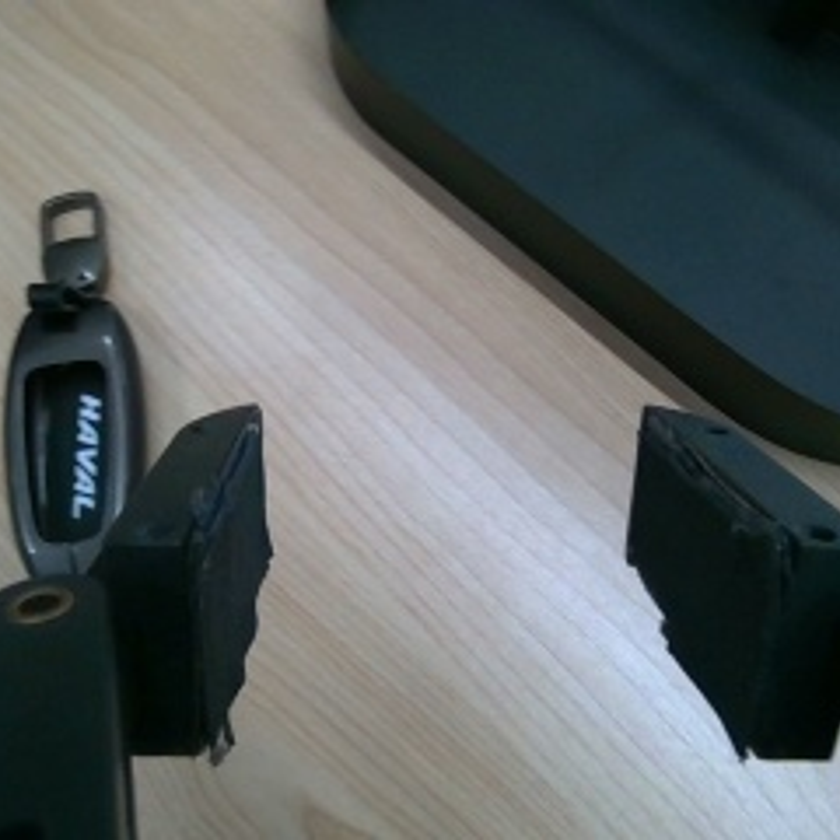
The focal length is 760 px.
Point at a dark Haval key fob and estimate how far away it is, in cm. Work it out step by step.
Pixel: (71, 421)
Opposite edges: (8, 385), (138, 385)
Size in the image = 138 − 8 = 130 px
Actual size ≈ 3.7 cm
Depth = focal length × actual size / size in the image = 760 × 3.7 / 130 = 21.6 cm
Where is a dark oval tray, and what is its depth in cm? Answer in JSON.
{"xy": [810, 183], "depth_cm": 26.3}
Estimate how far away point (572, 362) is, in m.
0.242
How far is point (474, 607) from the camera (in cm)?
21.5
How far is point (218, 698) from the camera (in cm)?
7.6
